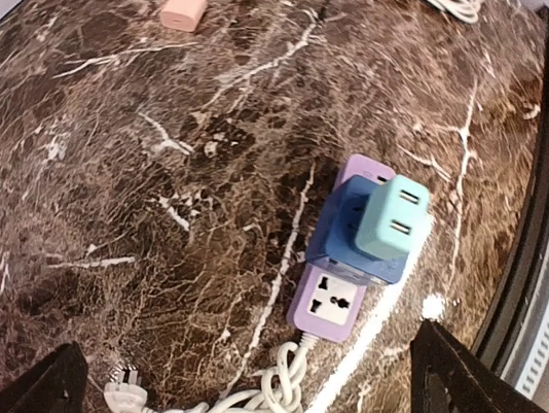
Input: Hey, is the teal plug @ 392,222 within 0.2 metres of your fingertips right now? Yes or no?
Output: Yes
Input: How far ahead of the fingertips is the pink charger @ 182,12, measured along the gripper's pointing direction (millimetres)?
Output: 341 millimetres from the fingertips.
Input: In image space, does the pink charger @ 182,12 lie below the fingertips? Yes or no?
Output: No.
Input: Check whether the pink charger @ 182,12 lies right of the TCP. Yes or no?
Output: No
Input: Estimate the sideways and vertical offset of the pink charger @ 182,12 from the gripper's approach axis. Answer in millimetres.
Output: Go 49 millimetres left and 108 millimetres up.
